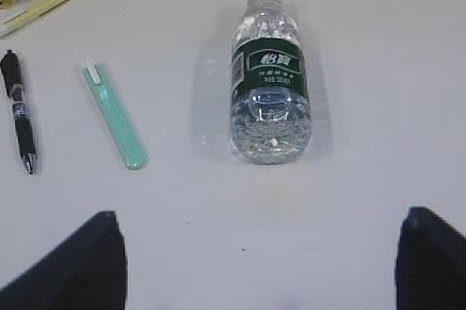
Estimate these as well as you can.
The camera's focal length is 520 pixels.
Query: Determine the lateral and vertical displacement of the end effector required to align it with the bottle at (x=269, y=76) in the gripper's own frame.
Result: 13 mm right and 58 mm down
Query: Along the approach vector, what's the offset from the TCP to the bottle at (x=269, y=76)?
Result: roughly 259 mm
